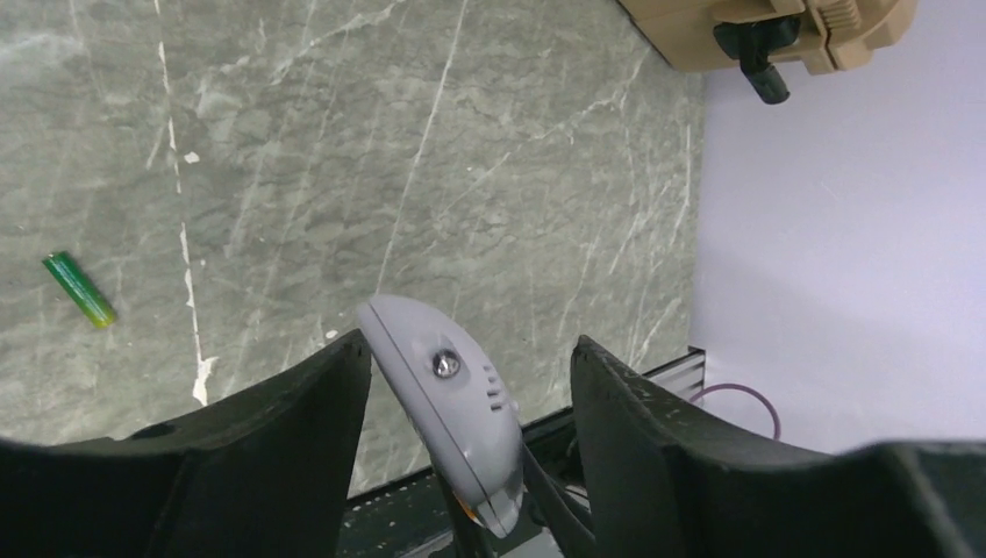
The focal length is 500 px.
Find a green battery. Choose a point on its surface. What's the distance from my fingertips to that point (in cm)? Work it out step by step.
Where the fingertips would meet: pixel (471, 341), depth: about 14.9 cm
Green battery: pixel (59, 262), depth: about 24.9 cm
Ahead = object depth - fingertip depth = 24.9 - 14.9 = 10.0 cm
Right of the fingertips: about -21.1 cm
Down from the fingertips: about -2.7 cm
Total distance = sqrt(ahead^2 + right^2 + down^2) = sqrt(10.0^2 + (-21.1)^2 + (-2.7)^2) = 23.5 cm
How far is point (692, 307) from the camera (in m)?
0.727
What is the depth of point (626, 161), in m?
0.552
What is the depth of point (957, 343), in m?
0.512
